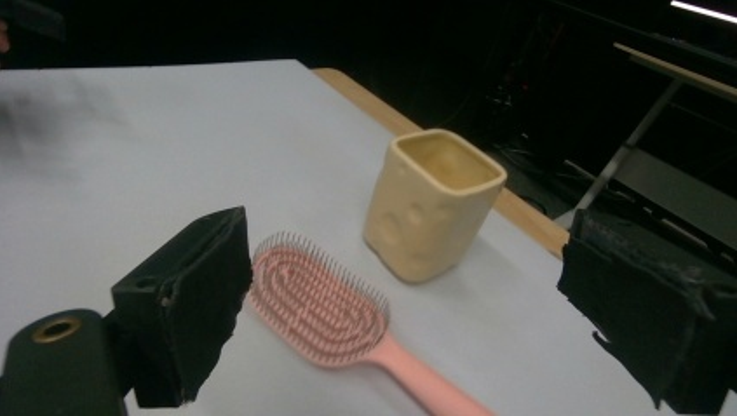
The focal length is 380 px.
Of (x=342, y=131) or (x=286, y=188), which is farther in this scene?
(x=342, y=131)

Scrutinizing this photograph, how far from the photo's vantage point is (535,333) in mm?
338

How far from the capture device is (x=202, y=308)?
69mm

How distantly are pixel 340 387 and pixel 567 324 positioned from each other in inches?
8.94

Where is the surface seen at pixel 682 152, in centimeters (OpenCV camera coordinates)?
(119.5, -21.3, 143.5)

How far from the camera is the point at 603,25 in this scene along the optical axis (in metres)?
0.96

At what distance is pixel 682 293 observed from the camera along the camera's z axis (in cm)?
6.2

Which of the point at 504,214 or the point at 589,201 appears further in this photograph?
the point at 589,201

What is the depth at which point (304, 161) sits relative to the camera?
1.505 feet

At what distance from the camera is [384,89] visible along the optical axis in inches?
66.29

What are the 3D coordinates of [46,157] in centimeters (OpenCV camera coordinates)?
(-31.0, -4.9, 36.0)

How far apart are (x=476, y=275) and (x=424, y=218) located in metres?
0.12

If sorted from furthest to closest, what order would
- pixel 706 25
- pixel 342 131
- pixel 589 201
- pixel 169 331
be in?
pixel 589 201 → pixel 706 25 → pixel 342 131 → pixel 169 331

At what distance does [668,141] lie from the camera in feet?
4.76

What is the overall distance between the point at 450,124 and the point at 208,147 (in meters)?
1.51

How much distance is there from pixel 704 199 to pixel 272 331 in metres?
1.78

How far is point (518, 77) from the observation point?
1929 millimetres

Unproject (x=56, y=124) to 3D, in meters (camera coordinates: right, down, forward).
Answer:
(-0.333, -0.090, 0.400)

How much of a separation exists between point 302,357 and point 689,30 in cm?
171.3

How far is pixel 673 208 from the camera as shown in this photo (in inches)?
59.56

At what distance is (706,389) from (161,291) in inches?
3.48

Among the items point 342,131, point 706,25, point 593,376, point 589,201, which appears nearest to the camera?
point 593,376
